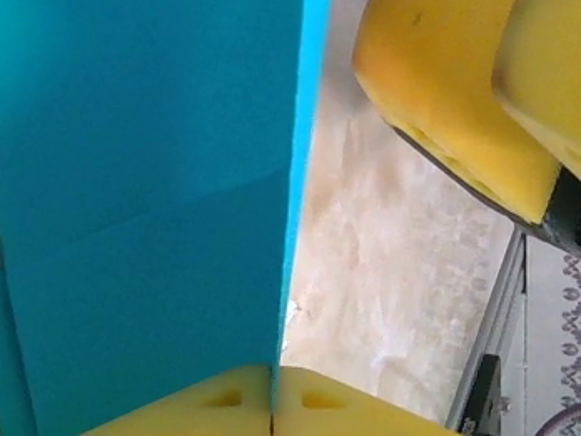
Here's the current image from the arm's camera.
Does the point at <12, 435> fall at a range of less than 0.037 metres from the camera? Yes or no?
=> no
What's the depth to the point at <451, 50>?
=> 0.126 metres
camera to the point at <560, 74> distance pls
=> 0.079 metres
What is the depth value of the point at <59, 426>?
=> 0.088 metres
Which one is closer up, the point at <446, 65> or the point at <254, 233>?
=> the point at <254, 233>
